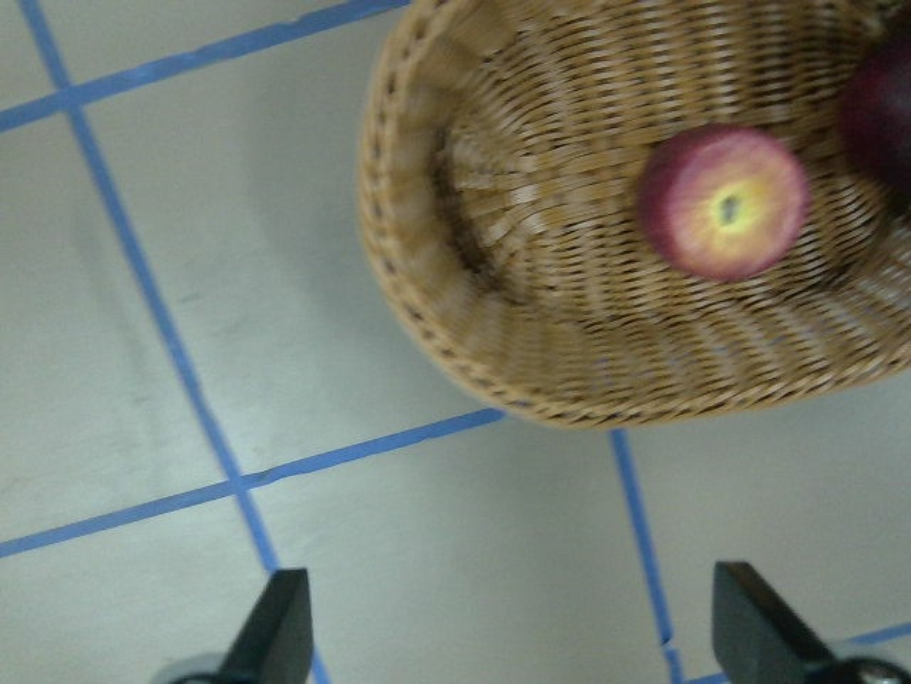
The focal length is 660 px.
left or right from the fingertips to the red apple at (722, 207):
Right.
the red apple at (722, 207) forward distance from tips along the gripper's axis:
148 mm.
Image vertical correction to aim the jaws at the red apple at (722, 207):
Up.
